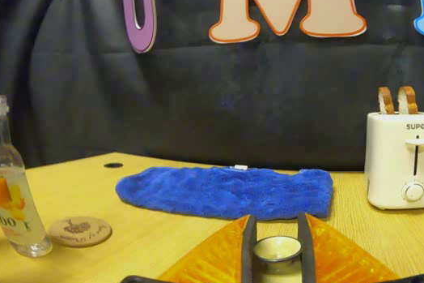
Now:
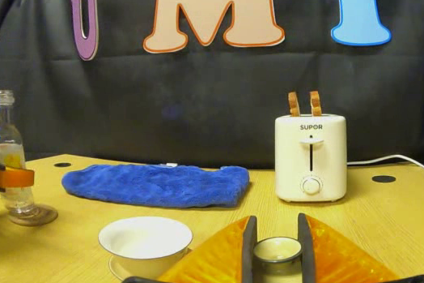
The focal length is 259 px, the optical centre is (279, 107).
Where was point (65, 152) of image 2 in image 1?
[116, 151]
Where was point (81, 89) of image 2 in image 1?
[136, 84]
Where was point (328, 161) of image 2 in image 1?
out of view
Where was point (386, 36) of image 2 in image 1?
out of view
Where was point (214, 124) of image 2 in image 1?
[291, 122]
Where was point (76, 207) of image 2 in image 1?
[134, 221]
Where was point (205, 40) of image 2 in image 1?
[279, 29]
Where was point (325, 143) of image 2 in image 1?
out of view
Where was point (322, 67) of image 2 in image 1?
[405, 61]
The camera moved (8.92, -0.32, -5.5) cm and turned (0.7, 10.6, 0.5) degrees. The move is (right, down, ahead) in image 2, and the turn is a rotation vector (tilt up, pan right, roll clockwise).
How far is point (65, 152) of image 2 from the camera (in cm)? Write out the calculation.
Same point in image 1: (116, 151)
Lens distortion: too large to triangulate
Depth by eye ≈ 70.4 cm
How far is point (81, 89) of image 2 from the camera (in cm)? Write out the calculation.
Same point in image 1: (136, 84)
Lens distortion: too large to triangulate
Depth by eye ≈ 68.5 cm
